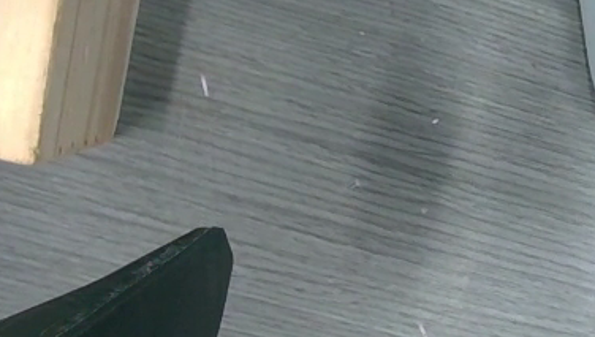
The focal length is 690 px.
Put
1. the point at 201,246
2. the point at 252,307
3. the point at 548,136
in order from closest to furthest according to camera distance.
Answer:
the point at 201,246 < the point at 548,136 < the point at 252,307

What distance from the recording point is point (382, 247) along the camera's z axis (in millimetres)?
232

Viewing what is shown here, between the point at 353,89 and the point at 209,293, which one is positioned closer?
the point at 209,293

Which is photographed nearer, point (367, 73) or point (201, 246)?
point (201, 246)

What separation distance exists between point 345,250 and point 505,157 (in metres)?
0.063

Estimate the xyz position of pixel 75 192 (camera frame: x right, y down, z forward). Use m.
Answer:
(-0.072, 0.008, 0.245)

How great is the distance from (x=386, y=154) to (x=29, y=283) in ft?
0.425

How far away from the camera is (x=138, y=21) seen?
232mm

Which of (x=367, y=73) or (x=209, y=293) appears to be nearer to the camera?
(x=209, y=293)

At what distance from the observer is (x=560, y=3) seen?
20.9 centimetres

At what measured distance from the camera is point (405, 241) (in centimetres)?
23.0

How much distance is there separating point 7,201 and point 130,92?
0.185ft

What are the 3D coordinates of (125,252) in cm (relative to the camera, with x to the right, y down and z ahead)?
(-5.6, 2.8, 24.6)

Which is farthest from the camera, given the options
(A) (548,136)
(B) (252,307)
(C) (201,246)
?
(B) (252,307)

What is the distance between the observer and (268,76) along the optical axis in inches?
9.01

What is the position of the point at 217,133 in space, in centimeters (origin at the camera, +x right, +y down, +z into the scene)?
(-2.5, -1.1, 23.4)

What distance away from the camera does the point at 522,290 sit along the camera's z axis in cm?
22.7

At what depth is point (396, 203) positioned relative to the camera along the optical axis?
22.9 cm

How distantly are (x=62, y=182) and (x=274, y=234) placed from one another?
0.236ft

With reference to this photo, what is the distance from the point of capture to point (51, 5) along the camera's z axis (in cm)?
18.1

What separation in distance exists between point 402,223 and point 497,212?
1.28 inches

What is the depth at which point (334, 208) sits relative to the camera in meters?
0.232

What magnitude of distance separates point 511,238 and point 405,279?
0.039m
